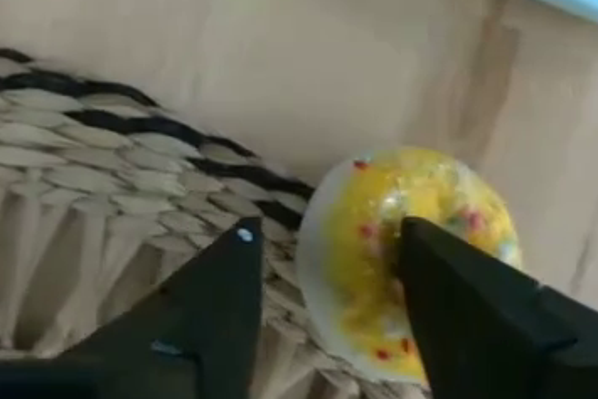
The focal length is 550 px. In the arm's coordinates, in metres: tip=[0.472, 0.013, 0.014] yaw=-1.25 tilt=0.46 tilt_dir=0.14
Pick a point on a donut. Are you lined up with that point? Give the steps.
Donut: pixel (357, 258)
Where the gripper would land: (340, 248)
Offset right in the picture ≈ 0.002 m
Offset up in the picture ≈ -0.002 m
Picture right, in the arm's axes = (cos(yaw), sin(yaw)) = (cos(-1.25), sin(-1.25)) = (0.315, -0.949)
Picture up, in the arm's axes = (-sin(yaw), cos(yaw)) = (0.949, 0.315)
Move = offset right * picture right + offset up * picture up = 0.002 * (0.315, -0.949) + (-0.002) * (0.949, 0.315) = (-0.001, -0.003) m
Goal = tip + move = (0.472, 0.013) + (-0.001, -0.003) = (0.471, 0.010) m
Length of the move = sqrt((-0.001)^2 + (-0.003)^2) = 0.003 m
Lined up (within 0.02 m)? 0.003 < 0.02, so yes
